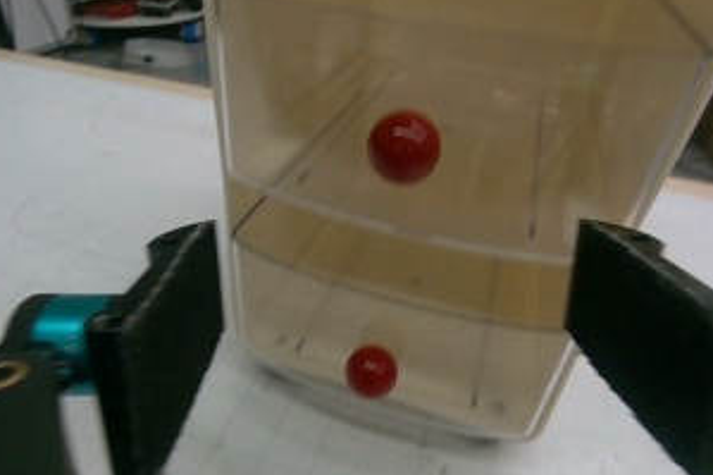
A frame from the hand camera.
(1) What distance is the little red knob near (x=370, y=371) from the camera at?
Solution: 16.6 cm.
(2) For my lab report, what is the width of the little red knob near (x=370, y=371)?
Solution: 1.6 cm.
